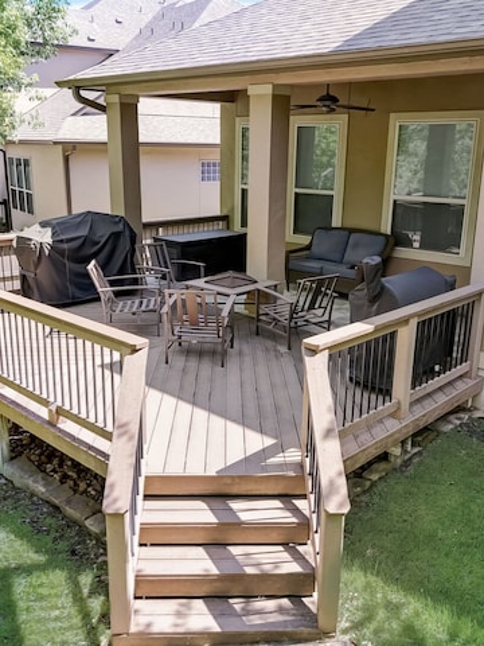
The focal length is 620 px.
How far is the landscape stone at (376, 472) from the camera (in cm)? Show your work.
Opposite edges: (364, 478), (391, 462)
Physical size ~ 26.8 cm
Size in the image = sqrt((391 - 364)**2 + (478 - 462)**2) = 31 px
Depth = focal length * physical size / size in the image = 620 * 26.8 / 31 = 536.0 cm
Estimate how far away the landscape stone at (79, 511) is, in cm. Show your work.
Opposite edges: (66, 498), (91, 517)
Physical size ~ 24.3 cm
Size in the image = sqrt((91 - 66)**2 + (517 - 498)**2) = 31 px
Depth = focal length * physical size / size in the image = 620 * 24.3 / 31 = 486.0 cm
